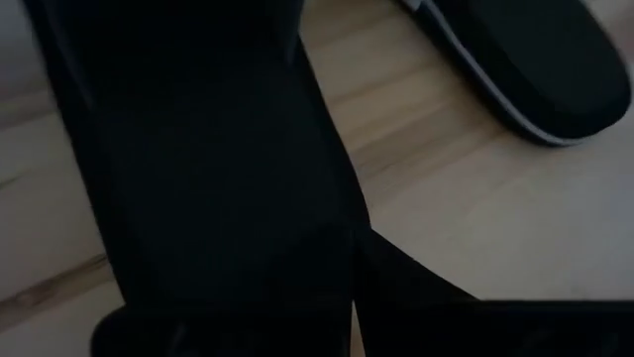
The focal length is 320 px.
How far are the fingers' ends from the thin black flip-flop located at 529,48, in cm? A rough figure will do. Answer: The fingertips are 13 centimeters from the thin black flip-flop located at 529,48.
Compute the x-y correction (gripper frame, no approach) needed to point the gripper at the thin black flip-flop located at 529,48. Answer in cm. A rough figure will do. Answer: The in-plane displacement from the gripper axis to the thin black flip-flop located at 529,48 amounts to 9 centimeters right and 6 centimeters up.
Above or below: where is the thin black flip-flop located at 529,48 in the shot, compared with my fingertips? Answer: The thin black flip-flop located at 529,48 appears above the fingertips in the shot.
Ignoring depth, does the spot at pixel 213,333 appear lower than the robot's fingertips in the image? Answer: Yes.
